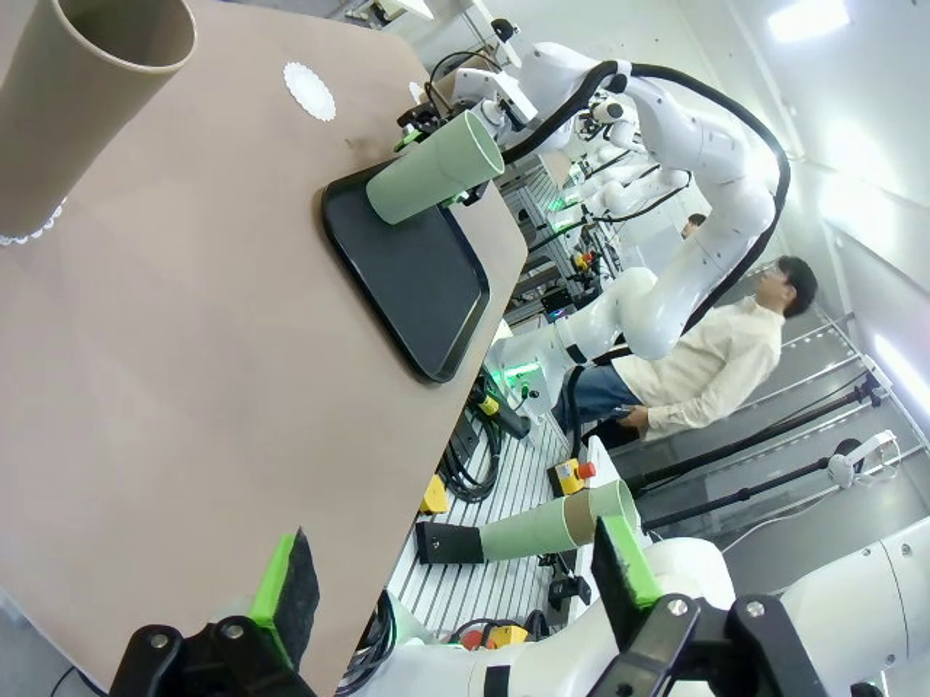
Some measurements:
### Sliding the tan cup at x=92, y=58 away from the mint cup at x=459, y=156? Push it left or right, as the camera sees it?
left

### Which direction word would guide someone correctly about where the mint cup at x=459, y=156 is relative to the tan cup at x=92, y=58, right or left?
right

